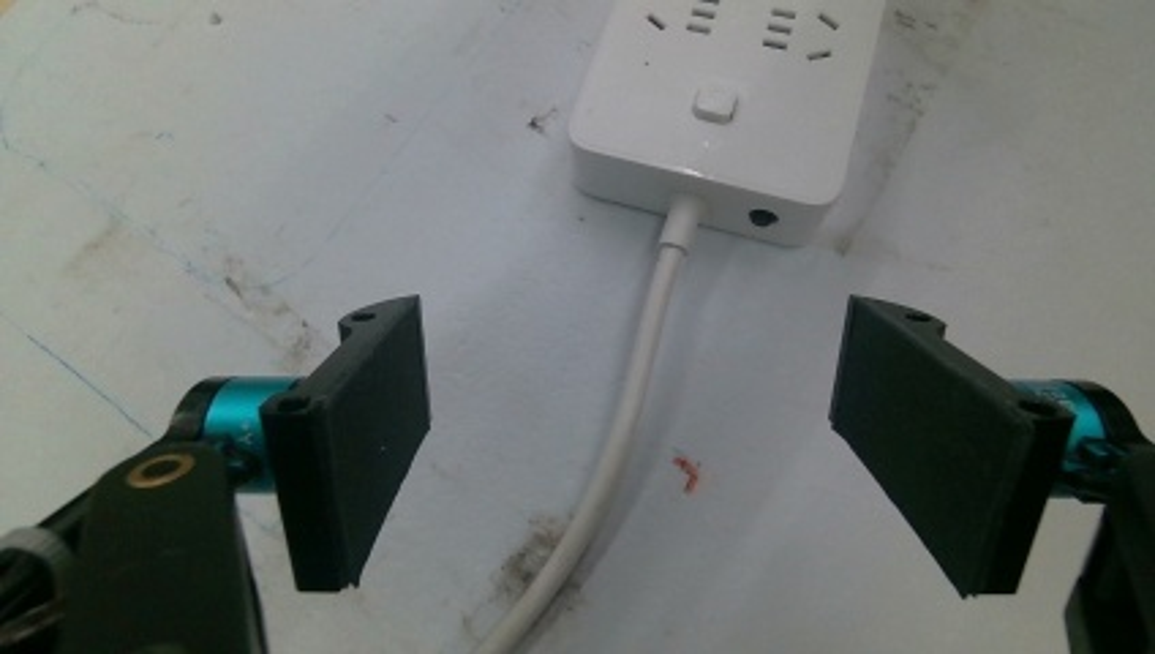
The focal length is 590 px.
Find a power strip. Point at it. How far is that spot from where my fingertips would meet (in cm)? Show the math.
Where the fingertips would meet: pixel (628, 366), depth ≈ 11.4 cm
Power strip: pixel (715, 113), depth ≈ 18.2 cm
Forward = object depth - fingertip depth = 18.2 - 11.4 = 6.8 cm
Right of the fingertips ≈ 3.3 cm
Down from the fingertips ≈ -7.3 cm
Distance = √(forward² + right² + down²) = √(6.8² + 3.3² + (-7.3)²) = 10.5 cm
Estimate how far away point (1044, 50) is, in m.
0.214
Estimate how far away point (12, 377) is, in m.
0.214
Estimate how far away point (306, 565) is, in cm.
7.5
